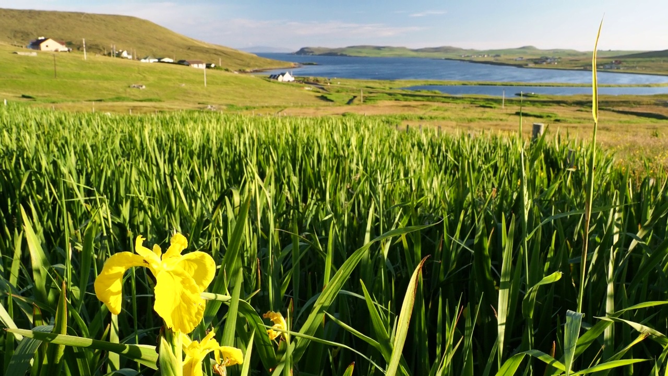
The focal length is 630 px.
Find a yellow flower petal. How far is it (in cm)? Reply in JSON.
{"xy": [115, 279], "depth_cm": 48.1}
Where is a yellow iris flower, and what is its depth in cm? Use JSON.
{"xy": [168, 280], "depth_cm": 48.2}
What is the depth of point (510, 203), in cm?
52.7
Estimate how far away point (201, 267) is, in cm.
48.2
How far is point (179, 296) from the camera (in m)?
0.481
